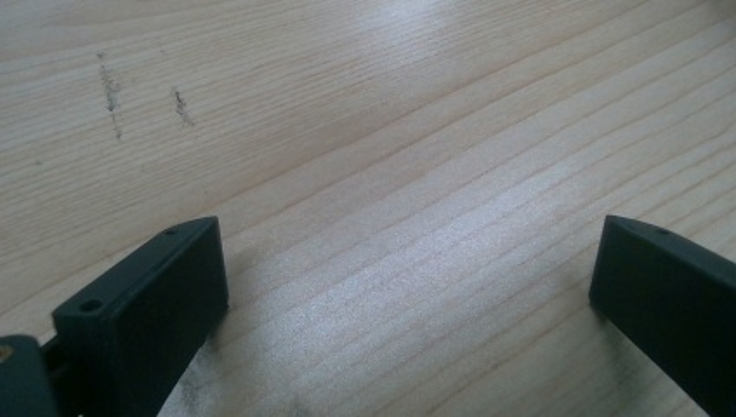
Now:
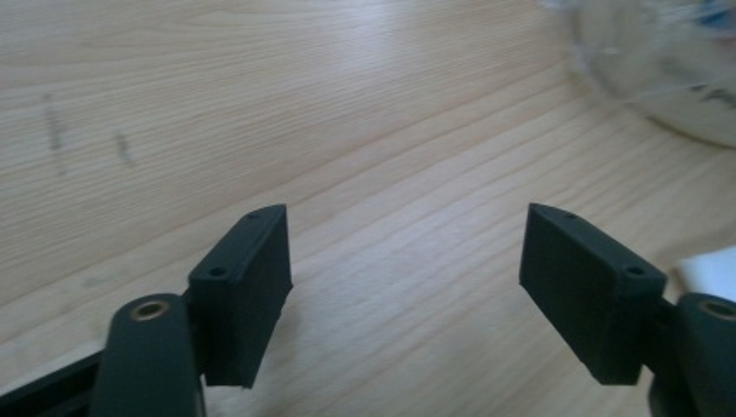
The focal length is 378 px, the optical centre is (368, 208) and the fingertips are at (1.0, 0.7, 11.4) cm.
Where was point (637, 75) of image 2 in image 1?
out of view
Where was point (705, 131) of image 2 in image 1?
out of view
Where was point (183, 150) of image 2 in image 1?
[245, 104]
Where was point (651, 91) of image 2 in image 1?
out of view
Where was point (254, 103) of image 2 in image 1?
[321, 49]
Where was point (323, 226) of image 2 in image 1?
[415, 185]
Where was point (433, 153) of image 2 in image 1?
[539, 97]
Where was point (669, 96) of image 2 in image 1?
out of view
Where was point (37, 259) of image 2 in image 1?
[97, 229]
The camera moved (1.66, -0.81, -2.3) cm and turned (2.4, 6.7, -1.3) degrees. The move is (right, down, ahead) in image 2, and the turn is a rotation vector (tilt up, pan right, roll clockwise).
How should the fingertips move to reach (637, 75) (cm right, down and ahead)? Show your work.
Same point in image 1: out of view, so can't triangulate
Depth ≈ 15.8 cm
Right of the camera ≈ 11.4 cm
Down from the camera ≈ -5.6 cm
Offset = (right, down, depth) − fingertips = (11.4, -5.6, 15.8) − (1.0, 0.7, 11.4) = (10.4, -6.3, 4.4) cm
Is that point where the fingertips would close? no
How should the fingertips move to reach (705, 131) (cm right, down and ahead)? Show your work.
Same point in image 1: out of view, so can't triangulate
Depth ≈ 17.1 cm
Right of the camera ≈ 15.4 cm
Down from the camera ≈ -3.6 cm
Offset = (right, down, depth) − fingertips = (15.4, -3.6, 17.1) − (1.0, 0.7, 11.4) = (14.4, -4.3, 5.7) cm
Is that point where the fingertips would close? no
